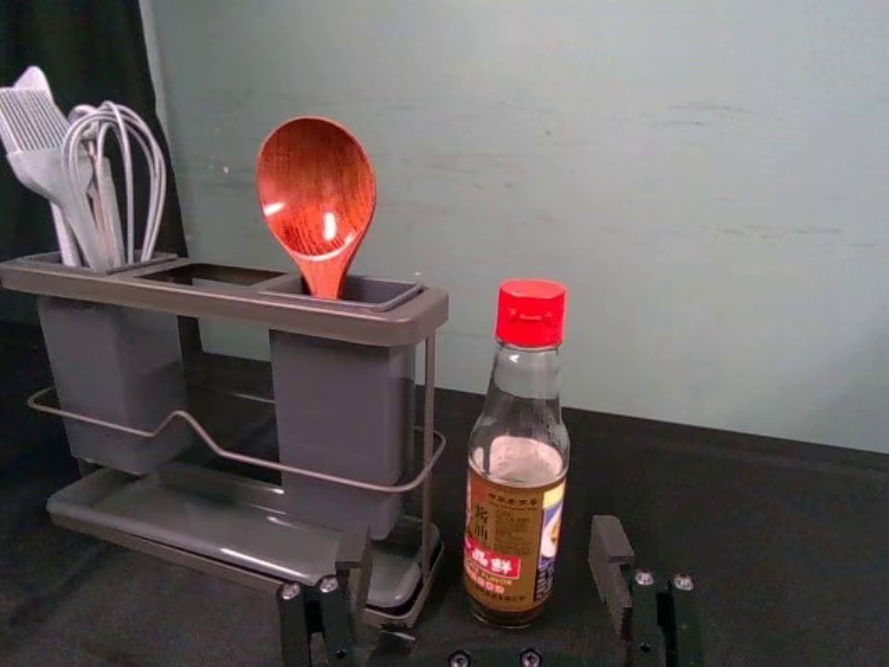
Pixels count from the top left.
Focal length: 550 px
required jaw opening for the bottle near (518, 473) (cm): 5
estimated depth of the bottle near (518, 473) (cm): 24
